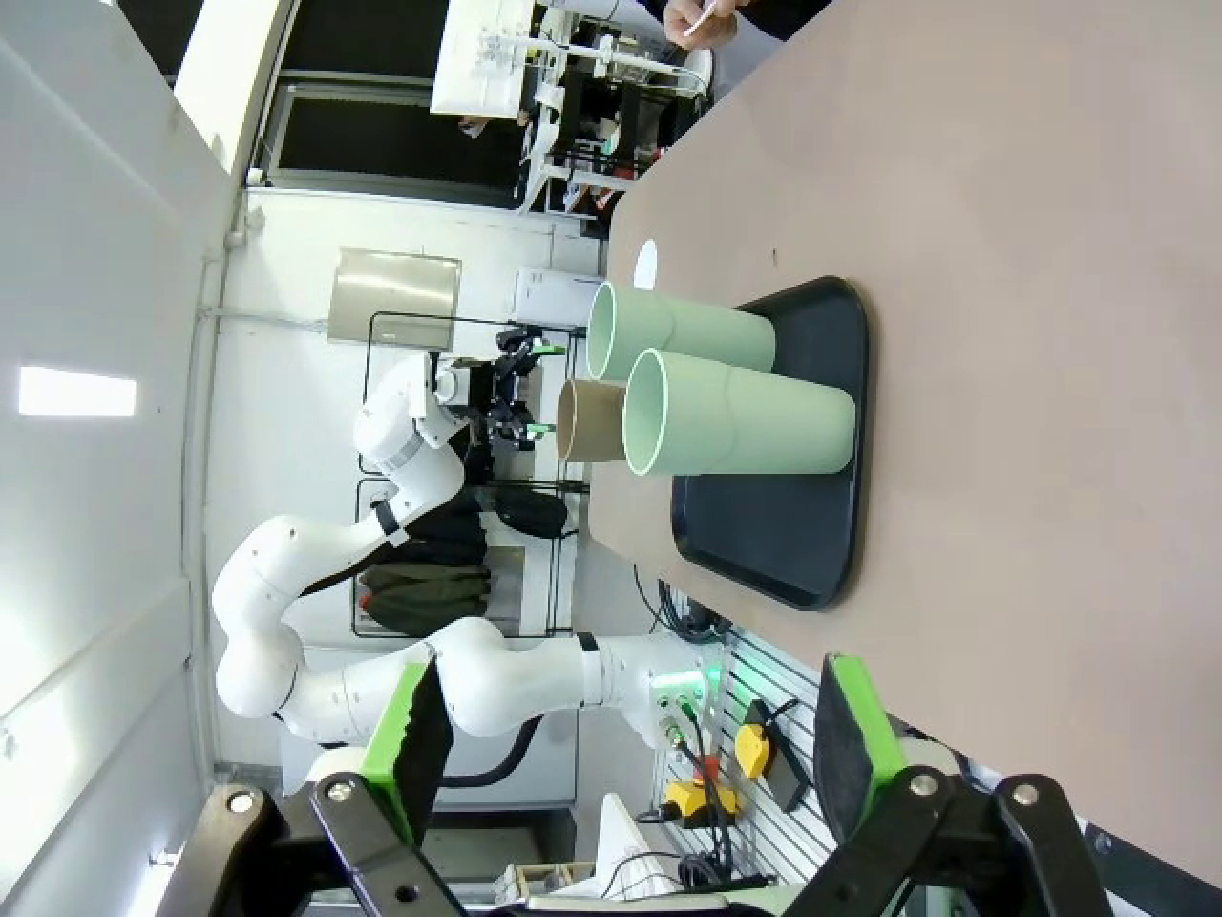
1. Which fits the blank to make this true, farther from or closer to: 'the mint cup at (697, 415) is ___ the camera than the tan cup at (592, 405)'?
A: closer to
B: farther from
A
2. If they were exactly equal in size, which would fill less of the frame: the mint cup at (697, 415) or the tan cup at (592, 405)?
A: the tan cup
B: the mint cup
A
